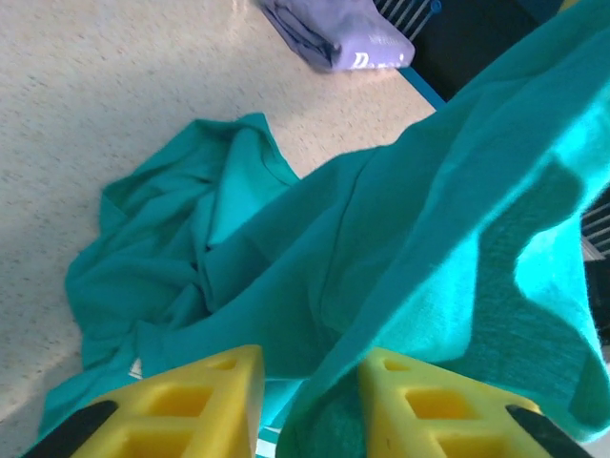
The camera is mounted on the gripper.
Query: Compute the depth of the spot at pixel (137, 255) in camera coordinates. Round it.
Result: 27 cm.
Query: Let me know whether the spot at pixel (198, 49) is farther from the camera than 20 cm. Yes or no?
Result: Yes.
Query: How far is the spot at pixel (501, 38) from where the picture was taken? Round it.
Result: 57 cm.
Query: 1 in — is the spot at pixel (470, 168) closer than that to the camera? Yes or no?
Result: No.
